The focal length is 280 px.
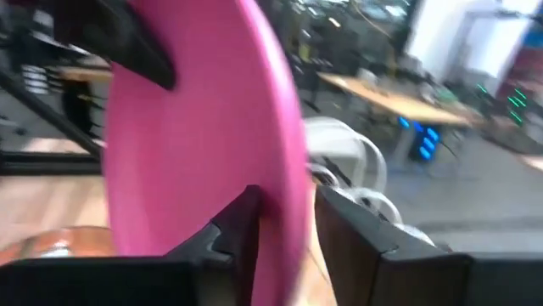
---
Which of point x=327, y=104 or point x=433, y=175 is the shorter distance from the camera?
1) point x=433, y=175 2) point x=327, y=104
1

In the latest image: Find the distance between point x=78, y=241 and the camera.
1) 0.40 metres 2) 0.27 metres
1

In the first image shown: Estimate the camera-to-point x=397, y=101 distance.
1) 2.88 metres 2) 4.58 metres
1

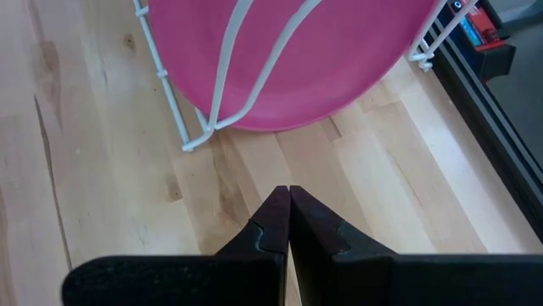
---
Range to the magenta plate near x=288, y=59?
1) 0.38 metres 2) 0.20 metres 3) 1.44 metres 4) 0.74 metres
2

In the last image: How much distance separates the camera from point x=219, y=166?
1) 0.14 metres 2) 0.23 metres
2

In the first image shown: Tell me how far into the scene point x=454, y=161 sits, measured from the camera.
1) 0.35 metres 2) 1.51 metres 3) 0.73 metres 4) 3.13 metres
4

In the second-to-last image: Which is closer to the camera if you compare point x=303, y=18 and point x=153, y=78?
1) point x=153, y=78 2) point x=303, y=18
1

